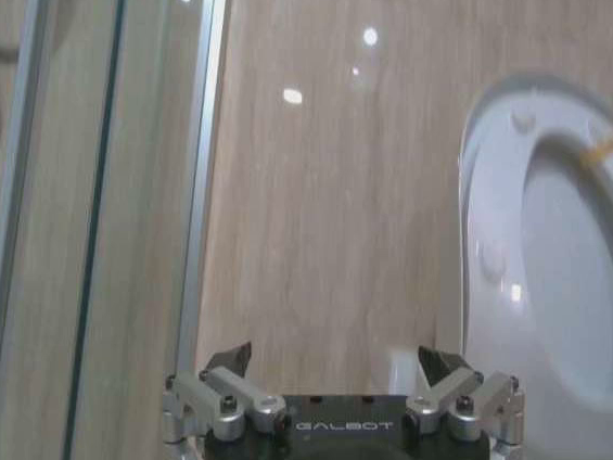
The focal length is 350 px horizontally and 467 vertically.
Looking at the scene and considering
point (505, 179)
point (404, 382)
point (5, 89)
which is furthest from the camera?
point (5, 89)

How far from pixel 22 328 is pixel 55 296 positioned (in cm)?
7.6

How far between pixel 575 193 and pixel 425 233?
0.307 meters

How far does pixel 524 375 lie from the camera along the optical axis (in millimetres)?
420

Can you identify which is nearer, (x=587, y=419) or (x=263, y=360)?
(x=587, y=419)

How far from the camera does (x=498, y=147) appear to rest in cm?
52.7

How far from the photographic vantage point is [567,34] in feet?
2.842

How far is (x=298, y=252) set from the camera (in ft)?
2.602

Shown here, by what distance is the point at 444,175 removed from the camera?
2.689 ft

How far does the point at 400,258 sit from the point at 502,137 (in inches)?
12.71

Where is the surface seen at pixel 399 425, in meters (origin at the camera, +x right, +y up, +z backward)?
(0.034, -0.053, -0.124)

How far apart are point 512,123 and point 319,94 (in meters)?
0.427

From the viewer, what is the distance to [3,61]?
0.773m

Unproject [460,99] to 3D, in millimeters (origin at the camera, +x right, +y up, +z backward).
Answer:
(376, 239, -843)

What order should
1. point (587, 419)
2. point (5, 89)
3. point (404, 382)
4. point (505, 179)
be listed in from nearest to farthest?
point (587, 419)
point (505, 179)
point (404, 382)
point (5, 89)

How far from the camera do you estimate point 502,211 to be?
48.6cm

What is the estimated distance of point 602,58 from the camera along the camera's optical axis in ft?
2.846

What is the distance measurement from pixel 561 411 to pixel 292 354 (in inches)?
19.61

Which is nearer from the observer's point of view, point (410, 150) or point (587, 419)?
point (587, 419)

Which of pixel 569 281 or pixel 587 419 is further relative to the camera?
pixel 569 281

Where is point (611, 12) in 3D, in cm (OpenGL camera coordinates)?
(79.1, 42.4, -87.9)

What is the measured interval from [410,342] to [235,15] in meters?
0.695

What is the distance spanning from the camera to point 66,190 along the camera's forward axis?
74.4cm
